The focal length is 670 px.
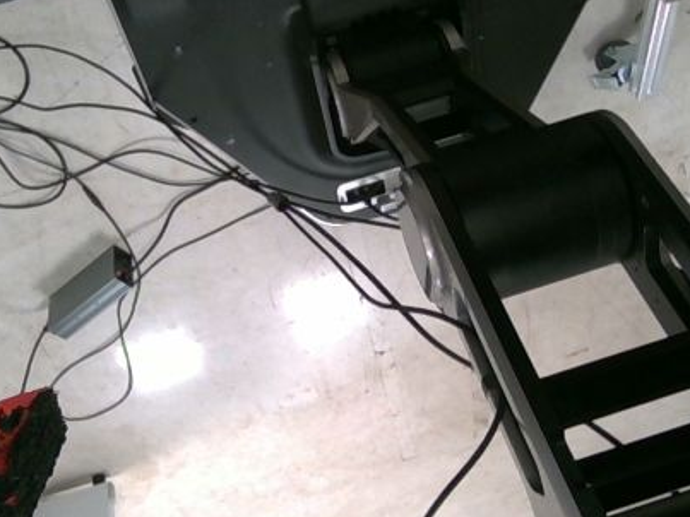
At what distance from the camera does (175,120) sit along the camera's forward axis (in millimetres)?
913

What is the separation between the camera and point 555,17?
929 mm

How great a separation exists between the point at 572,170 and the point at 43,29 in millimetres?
934

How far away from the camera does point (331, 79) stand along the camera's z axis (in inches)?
34.39

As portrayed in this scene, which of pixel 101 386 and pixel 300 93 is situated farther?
pixel 101 386

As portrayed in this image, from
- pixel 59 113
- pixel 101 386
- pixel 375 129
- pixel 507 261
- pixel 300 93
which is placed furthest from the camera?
pixel 101 386

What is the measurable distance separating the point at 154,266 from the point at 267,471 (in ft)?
3.356

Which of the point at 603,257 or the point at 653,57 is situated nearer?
the point at 603,257

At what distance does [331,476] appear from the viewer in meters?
2.347

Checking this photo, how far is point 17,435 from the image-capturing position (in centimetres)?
8.1

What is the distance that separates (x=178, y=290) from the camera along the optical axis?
1553 mm

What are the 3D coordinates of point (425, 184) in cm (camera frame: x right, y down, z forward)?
(5.8, -5.4, 49.0)

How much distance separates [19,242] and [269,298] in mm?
581

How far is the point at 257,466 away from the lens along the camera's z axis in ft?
7.132

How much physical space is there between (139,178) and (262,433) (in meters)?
1.023

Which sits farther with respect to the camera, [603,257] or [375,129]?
[375,129]

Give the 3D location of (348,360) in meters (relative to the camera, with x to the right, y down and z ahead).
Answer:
(0.009, 0.290, 1.901)

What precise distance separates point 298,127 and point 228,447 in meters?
1.393

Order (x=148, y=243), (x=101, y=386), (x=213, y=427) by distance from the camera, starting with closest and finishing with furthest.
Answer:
(x=148, y=243) → (x=101, y=386) → (x=213, y=427)

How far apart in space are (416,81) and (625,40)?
77.5cm

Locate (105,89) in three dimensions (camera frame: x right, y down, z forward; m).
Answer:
(-0.424, -0.298, 1.175)

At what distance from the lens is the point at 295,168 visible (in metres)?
0.980

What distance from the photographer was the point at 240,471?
2173 millimetres
